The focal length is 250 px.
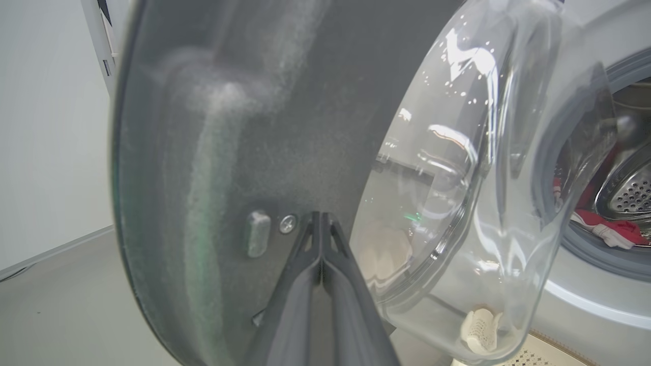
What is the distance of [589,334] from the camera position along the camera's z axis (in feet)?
1.260
